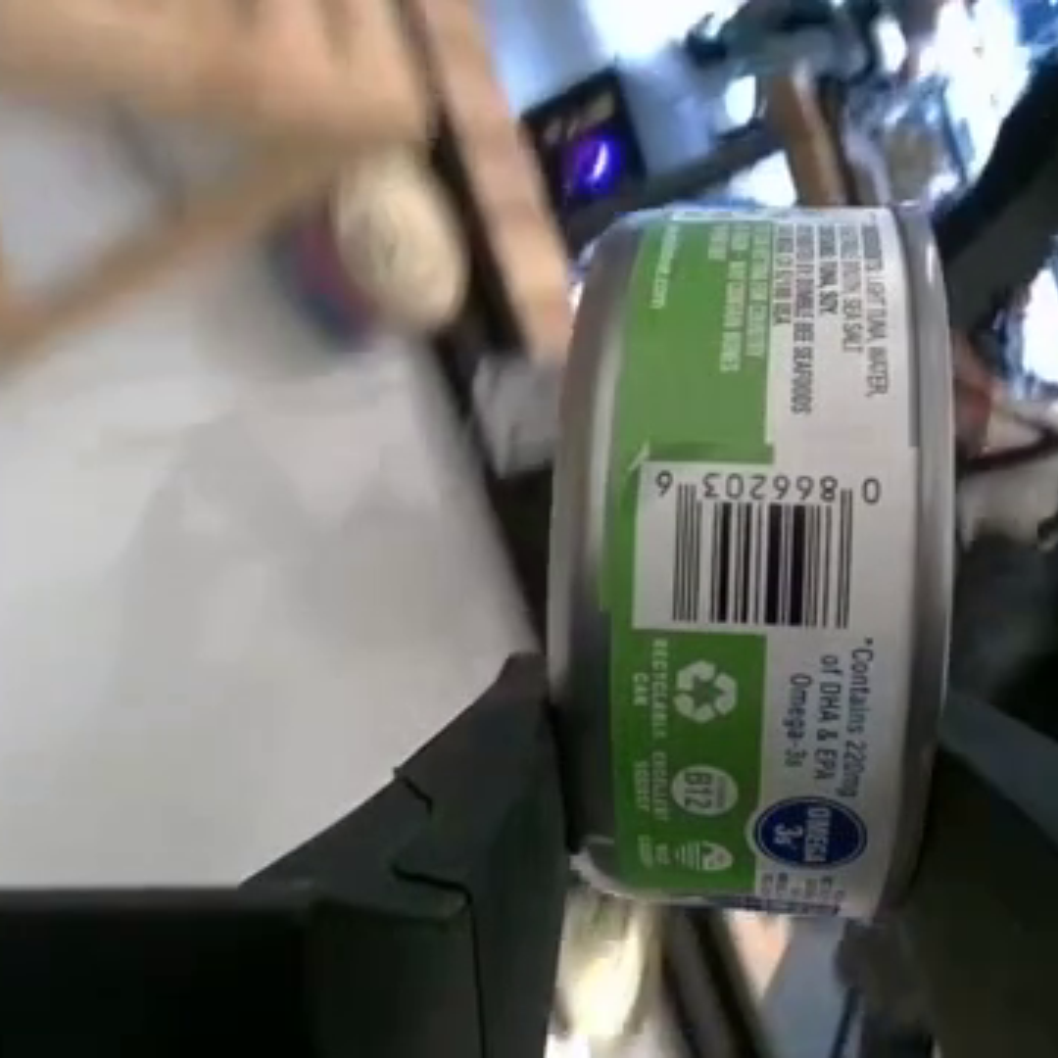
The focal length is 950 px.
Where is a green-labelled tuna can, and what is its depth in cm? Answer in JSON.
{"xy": [762, 530], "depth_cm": 8.0}
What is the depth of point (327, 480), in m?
0.397
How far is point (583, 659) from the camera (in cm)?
8.4
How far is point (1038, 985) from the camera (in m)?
0.065
